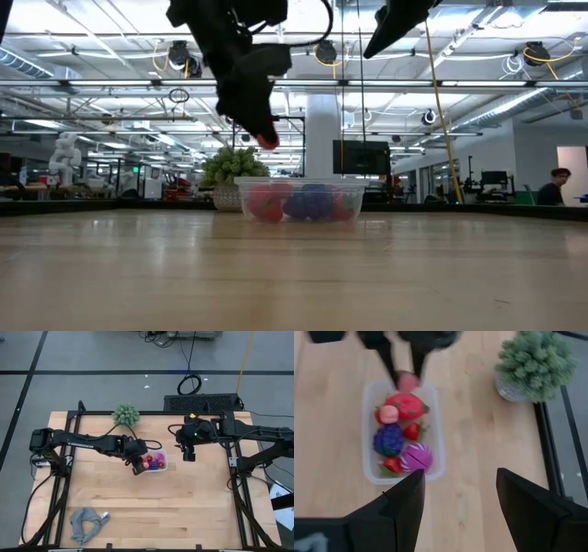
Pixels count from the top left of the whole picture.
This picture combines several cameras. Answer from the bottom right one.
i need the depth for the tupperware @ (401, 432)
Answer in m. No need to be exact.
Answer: 0.33
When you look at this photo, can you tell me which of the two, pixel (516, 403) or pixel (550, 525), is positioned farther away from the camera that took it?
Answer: pixel (516, 403)
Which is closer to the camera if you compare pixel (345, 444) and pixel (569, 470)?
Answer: pixel (345, 444)
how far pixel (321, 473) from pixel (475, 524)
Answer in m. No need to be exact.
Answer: 0.27
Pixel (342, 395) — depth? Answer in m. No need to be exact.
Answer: 0.36
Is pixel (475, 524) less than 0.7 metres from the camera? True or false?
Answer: True.
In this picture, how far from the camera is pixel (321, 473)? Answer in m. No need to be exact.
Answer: 0.31
